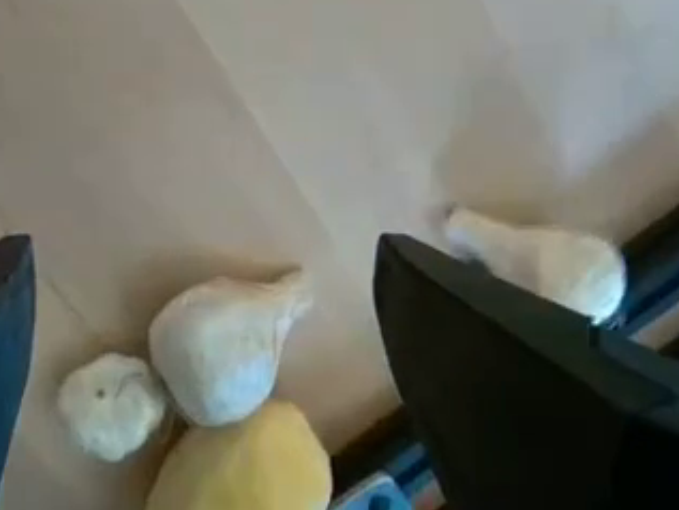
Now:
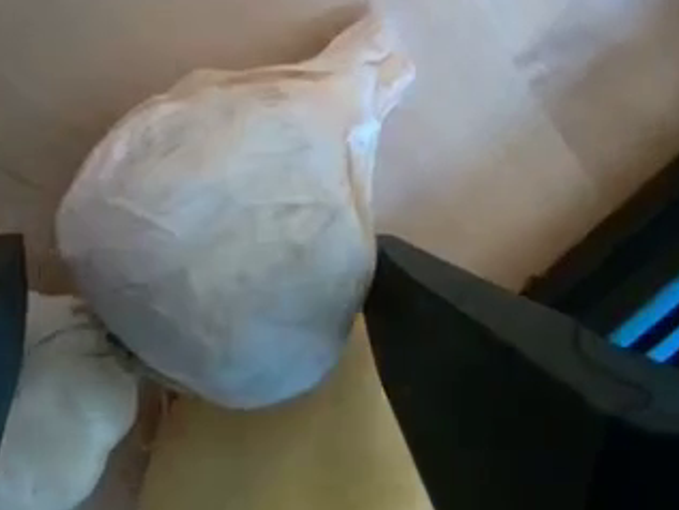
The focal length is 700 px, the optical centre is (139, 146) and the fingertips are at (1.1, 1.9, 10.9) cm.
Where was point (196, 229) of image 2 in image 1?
[207, 341]
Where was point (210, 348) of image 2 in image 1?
[202, 391]
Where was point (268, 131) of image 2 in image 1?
[245, 309]
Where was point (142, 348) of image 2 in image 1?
[174, 384]
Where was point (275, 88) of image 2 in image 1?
[252, 292]
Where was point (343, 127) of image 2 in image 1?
[276, 317]
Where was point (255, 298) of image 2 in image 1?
[226, 375]
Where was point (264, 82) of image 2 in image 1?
[248, 288]
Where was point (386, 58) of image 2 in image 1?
[302, 291]
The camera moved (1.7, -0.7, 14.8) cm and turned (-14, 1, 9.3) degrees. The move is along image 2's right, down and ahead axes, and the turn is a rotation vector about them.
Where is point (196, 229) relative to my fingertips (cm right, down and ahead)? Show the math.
In image 1: (207, 341)
Lens distortion: small
Without the rotation = (207, 341) rotated by (14, -1, -9.3) degrees = (208, 154)
Parallax in y = 154 - 229 = -75 px
Pixels from centre = 154 - 146 = 8 px
Depth = (focal length · move down - pixels from centre · move ahead) / parallax = (700 · (-0.7) - 8 · 14.8) / (-75) = (-490 - 118.4) / (-75) = -608.4 / (-75) = 8.1 cm
Right of the camera = (x - centre x) · depth / focal length = (196 - 139) · 8.1 / 700 = 0.7 cm
Down from the camera = (y - centre y) · depth / focal length = (229 - 146) · 8.1 / 700 = 1.0 cm
Offset = (right, down, depth) - fingertips = (0.7, 1.0, 8.1) - (1.1, 1.9, 10.9) = (-0.4, -0.9, -2.8) cm
Between the fingers? no
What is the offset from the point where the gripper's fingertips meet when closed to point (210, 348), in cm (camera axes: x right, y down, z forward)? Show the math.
In image 1: (202, 391)
Lens distortion: small
Without the rotation = (202, 391) rotated by (14, -1, -9.3) degrees = (210, 200)
Parallax in y = 200 - 348 = -148 px
Pixels from centre = 200 - 146 = 54 px
Depth = (focal length · move down - pixels from centre · move ahead) / parallax = (700 · (-0.7) - 54 · 14.8) / (-148) = (-490 - 799.2) / (-148) = -1289.2 / (-148) = 8.7 cm
Right of the camera = (x - centre x) · depth / focal length = (210 - 139) · 8.7 / 700 = 0.9 cm
Down from the camera = (y - centre y) · depth / focal length = (348 - 146) · 8.7 / 700 = 2.5 cm
Offset = (right, down, depth) - fingertips = (0.9, 2.5, 8.7) - (1.1, 1.9, 10.9) = (-0.2, 0.6, -2.2) cm
Between the fingers? yes
